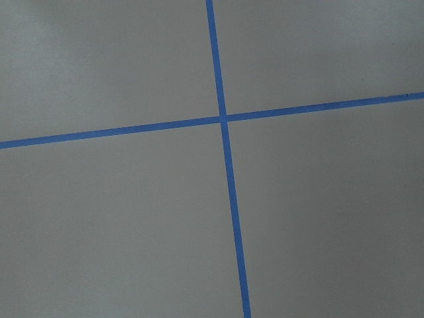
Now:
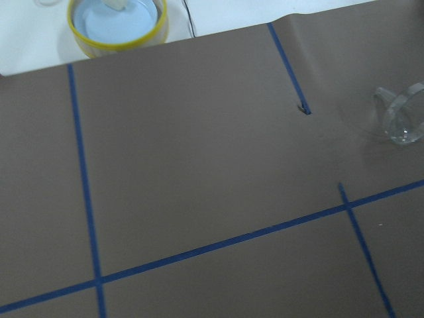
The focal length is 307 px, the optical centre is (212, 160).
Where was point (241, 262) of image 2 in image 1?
[367, 124]
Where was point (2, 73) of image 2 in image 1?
out of view
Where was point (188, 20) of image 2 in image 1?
out of view
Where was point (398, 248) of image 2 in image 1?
out of view
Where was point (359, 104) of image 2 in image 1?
out of view
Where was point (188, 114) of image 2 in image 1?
out of view
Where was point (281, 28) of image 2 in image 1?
out of view
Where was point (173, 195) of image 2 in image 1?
[303, 44]
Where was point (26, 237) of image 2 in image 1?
[150, 64]
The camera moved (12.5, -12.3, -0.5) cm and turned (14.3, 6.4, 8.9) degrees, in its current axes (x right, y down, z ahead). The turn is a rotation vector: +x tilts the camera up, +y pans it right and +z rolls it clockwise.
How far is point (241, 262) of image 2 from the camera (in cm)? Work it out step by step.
In image 1: (367, 124)
Lens distortion: small
With the camera's turn undone = (367, 124) rotated by (-14.3, -6.4, -8.9) degrees = (324, 181)
Disparity in x = 324 − 241 = 83 px
Pixels from centre = 324 − 212 = 112 px
Depth = (focal length × move right − pixels from centre × move ahead) ÷ disparity = (307 × 12.5 − 112 × (-0.5)) ÷ 83 = (3837.5 − (-56)) ÷ 83 = 3893.5 ÷ 83 = 46.9 cm
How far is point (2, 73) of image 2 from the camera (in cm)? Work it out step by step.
In image 1: out of view, so can't triangulate
Depth ≈ 55.6 cm
